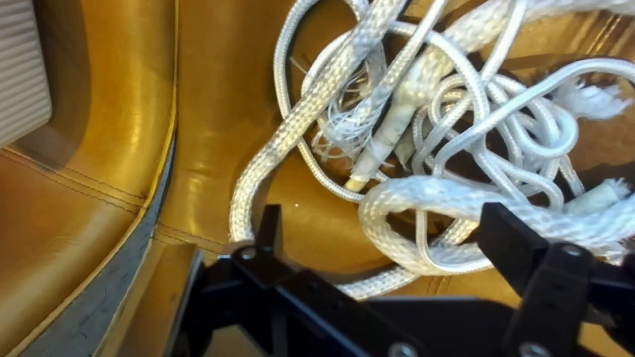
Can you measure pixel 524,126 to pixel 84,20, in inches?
~10.4 in

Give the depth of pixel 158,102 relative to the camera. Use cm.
~24.5 cm

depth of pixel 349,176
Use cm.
~23.4 cm

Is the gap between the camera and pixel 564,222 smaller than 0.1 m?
no

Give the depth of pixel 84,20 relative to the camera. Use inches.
~8.9 in

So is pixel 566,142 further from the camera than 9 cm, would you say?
yes

